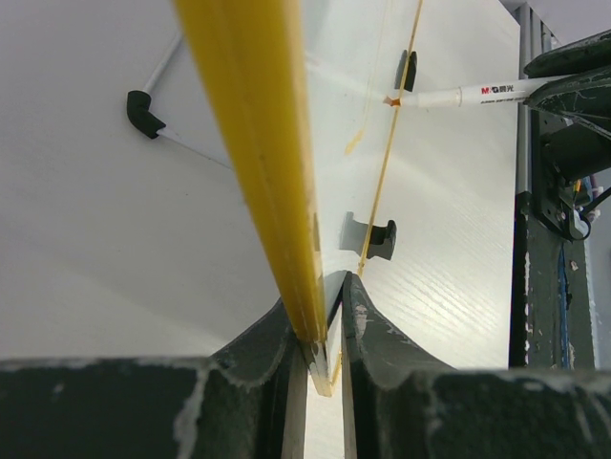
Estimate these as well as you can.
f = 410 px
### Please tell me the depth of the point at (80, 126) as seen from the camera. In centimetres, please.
20 centimetres

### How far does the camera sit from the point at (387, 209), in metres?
0.30 metres

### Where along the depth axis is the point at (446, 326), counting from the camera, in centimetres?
30 centimetres

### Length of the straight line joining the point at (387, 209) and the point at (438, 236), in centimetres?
6 centimetres

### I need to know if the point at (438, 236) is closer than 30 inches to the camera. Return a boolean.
true

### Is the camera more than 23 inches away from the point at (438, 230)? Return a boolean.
false

